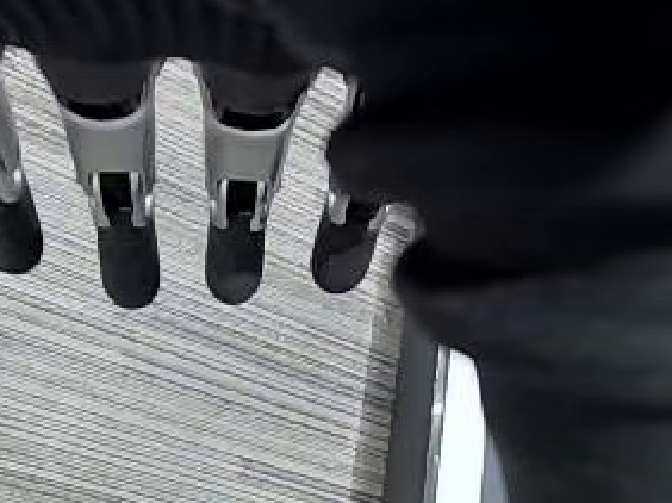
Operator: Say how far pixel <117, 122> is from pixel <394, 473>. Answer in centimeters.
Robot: Roughly 54.0 centimeters
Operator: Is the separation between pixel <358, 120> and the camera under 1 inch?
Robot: No
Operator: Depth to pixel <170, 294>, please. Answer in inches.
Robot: Roughly 23.7 inches
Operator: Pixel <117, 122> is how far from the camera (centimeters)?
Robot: Roughly 14.4 centimeters
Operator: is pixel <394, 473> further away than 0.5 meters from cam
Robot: Yes
